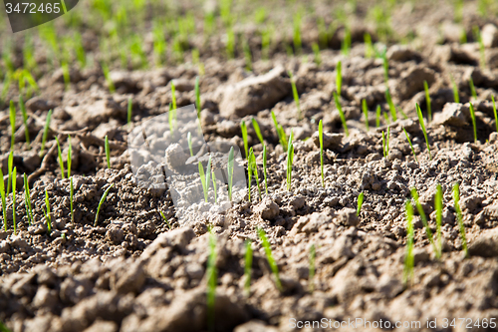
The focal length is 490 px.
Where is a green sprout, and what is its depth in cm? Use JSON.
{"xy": [409, 244], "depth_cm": 25.7}
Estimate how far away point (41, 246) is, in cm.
31.3
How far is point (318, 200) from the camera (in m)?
0.333
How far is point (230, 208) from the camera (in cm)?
33.7
